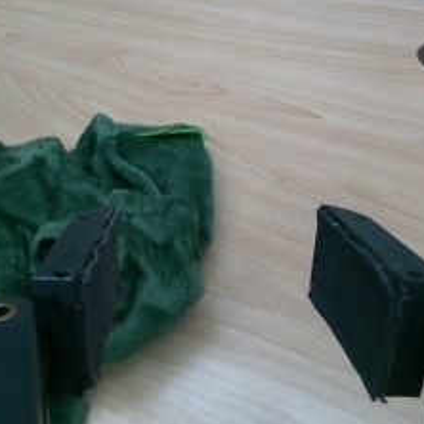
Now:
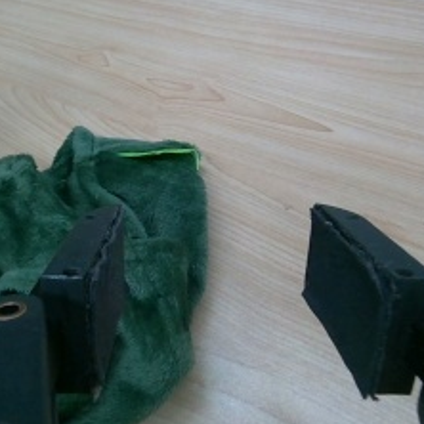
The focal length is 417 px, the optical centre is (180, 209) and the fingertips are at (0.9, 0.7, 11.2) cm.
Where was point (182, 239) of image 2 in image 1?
[193, 198]
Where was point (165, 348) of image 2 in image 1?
[181, 274]
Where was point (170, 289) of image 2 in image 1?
[184, 231]
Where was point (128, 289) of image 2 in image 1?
[148, 236]
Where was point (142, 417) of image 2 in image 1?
[162, 331]
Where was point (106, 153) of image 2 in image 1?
[125, 133]
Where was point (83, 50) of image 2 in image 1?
[99, 53]
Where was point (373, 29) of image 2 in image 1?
[358, 33]
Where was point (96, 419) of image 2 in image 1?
[124, 330]
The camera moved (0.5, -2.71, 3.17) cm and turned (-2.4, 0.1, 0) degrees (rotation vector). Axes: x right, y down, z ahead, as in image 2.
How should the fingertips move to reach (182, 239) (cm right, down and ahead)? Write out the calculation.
In image 1: (193, 198)
Lens distortion: small
Without the rotation = (193, 198) rotated by (2.4, -0.1, 0) degrees = (192, 180)
Parallax in y = 180 − 239 = -59 px
Pixels from centre = 180 − 209 = -29 px
Depth = (focal length × move down − pixels from centre × move ahead) ÷ parallax = (417 × (-2.71) − (-29) × 3.17) ÷ (-59) = (-1130.07 − (-91.93)) ÷ (-59) = -1038.14 ÷ (-59) = 17.6 cm
Right of the camera = (x − centre x) × depth ÷ focal length = (182 − 180) × 17.6 ÷ 417 = 0.1 cm
Down from the camera = (y − centre y) × depth ÷ focal length = (239 − 209) × 17.6 ÷ 417 = 1.3 cm
Offset = (right, down, depth) − fingertips = (0.1, 1.3, 17.6) − (0.9, 0.7, 11.2) = (-0.8, 0.6, 6.4) cm
Would the fingertips close on that exact spot? no
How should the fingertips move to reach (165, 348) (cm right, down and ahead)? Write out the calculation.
In image 1: (181, 274)
Lens distortion: small
Without the rotation = (181, 274) rotated by (2.4, -0.1, 0) degrees = (180, 256)
Parallax in y = 256 − 348 = -92 px
Pixels from centre = 256 − 209 = 47 px
Depth = (focal length × move down − pixels from centre × move ahead) ÷ parallax = (417 × (-2.71) − 47 × 3.17) ÷ (-92) = (-1130.07 − 148.99) ÷ (-92) = -1279.06 ÷ (-92) = 13.9 cm
Right of the camera = (x − centre x) × depth ÷ focal length = (165 − 180) × 13.9 ÷ 417 = -0.5 cm
Down from the camera = (y − centre y) × depth ÷ focal length = (348 − 209) × 13.9 ÷ 417 = 4.6 cm
Offset = (right, down, depth) − fingertips = (-0.5, 4.6, 13.9) − (0.9, 0.7, 11.2) = (-1.4, 3.9, 2.7) cm
Would the fingertips close on that exact spot? no
